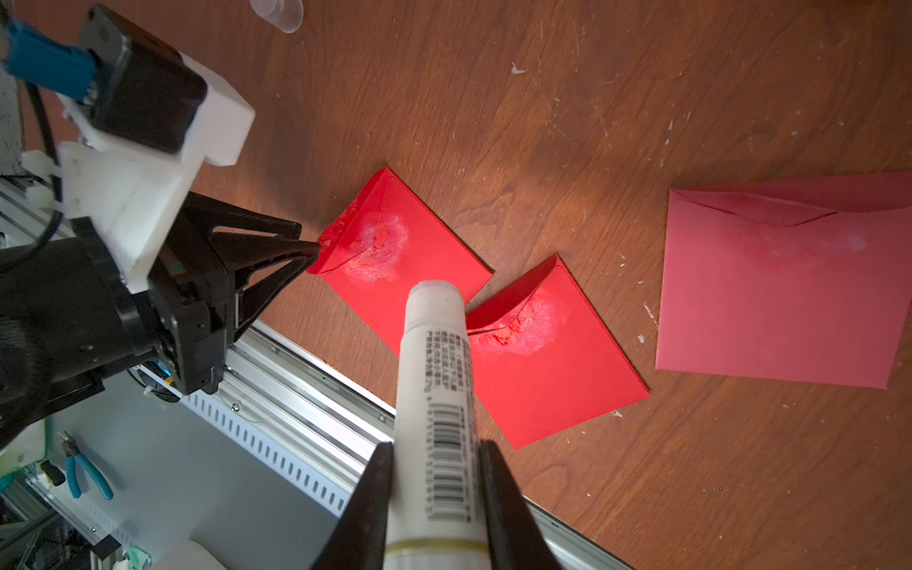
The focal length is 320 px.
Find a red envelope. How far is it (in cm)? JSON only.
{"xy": [786, 283], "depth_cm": 18.0}
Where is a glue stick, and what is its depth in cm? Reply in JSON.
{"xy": [435, 523], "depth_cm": 6.5}
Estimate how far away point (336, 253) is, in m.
0.265
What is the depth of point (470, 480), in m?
0.074
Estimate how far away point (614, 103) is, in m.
0.186
